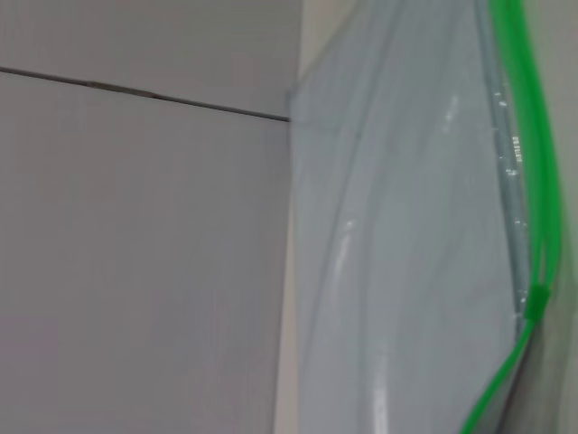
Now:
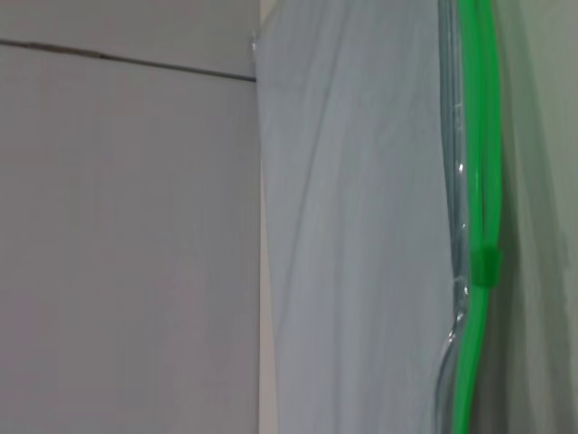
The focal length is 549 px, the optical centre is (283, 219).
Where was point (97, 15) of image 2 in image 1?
[152, 59]
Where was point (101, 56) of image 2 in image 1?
[152, 95]
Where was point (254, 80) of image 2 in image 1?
[288, 121]
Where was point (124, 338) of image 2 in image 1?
[156, 353]
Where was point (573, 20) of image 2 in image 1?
[571, 115]
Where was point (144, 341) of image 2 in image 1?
[174, 357]
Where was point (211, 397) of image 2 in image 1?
[232, 414]
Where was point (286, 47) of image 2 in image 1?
[320, 94]
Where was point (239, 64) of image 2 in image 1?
[276, 106]
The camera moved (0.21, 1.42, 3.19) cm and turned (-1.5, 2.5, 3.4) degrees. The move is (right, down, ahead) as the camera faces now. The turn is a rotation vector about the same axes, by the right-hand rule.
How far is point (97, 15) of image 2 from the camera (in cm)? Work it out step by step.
In image 1: (152, 59)
Lens distortion: small
Without the rotation = (152, 59) rotated by (1.5, -2.5, -3.4) degrees = (115, 50)
Parallax in y = 50 - 15 = 35 px
Pixels from centre = 50 - 219 = -169 px
Depth = (focal length · move down - pixels from centre · move ahead) / parallax = (549 · 1.42 - (-169) · 3.19) / 35 = (779.58 - (-539.11)) / 35 = 1318.69 / 35 = 37.7 cm
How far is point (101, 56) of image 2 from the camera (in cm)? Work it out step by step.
In image 1: (152, 95)
Lens distortion: small
Without the rotation = (152, 95) rotated by (1.5, -2.5, -3.4) degrees = (118, 87)
Parallax in y = 87 - 56 = 31 px
Pixels from centre = 87 - 219 = -132 px
Depth = (focal length · move down - pixels from centre · move ahead) / parallax = (549 · 1.42 - (-132) · 3.19) / 31 = (779.58 - (-421.08)) / 31 = 1200.66 / 31 = 38.7 cm
